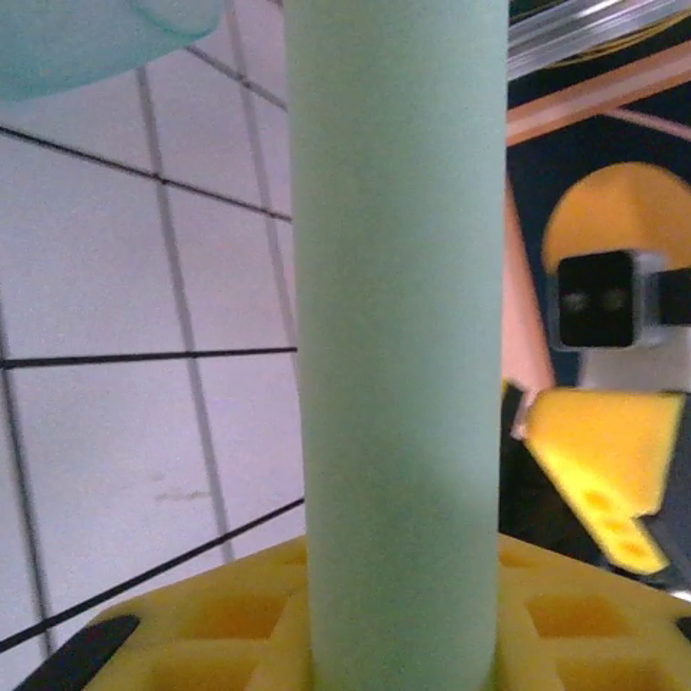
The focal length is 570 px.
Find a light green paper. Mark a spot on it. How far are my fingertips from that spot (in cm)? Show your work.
Where the fingertips would meet: pixel (404, 556), depth: about 9.4 cm
Light green paper: pixel (396, 82), depth: about 4.2 cm
Ahead = object depth - fingertip depth = 4.2 - 9.4 = -5.2 cm
Right of the fingertips: about -0.1 cm
Down from the fingertips: about -5.4 cm
Distance = sqrt(ahead^2 + right^2 + down^2) = sqrt((-5.2)^2 + (-0.1)^2 + (-5.4)^2) = 7.5 cm
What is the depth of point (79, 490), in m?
0.236
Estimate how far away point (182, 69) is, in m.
0.352
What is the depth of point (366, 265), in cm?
4.4
